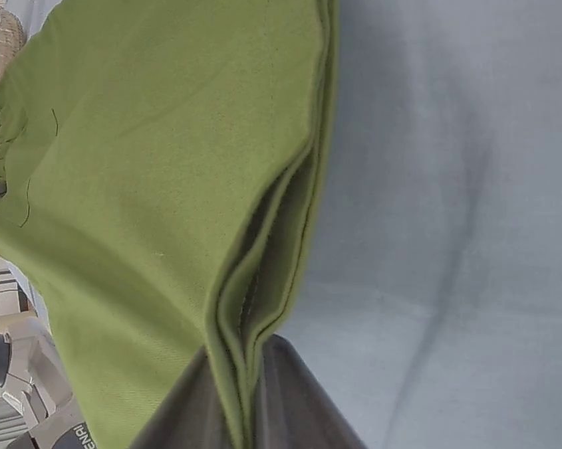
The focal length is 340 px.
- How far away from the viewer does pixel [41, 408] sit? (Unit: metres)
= 0.366
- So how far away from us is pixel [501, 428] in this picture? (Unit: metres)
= 0.082
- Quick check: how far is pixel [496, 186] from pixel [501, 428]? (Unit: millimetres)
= 66
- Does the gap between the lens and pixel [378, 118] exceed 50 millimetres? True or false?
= true
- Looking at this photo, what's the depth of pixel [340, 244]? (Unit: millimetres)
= 111
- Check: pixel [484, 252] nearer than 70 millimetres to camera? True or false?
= false
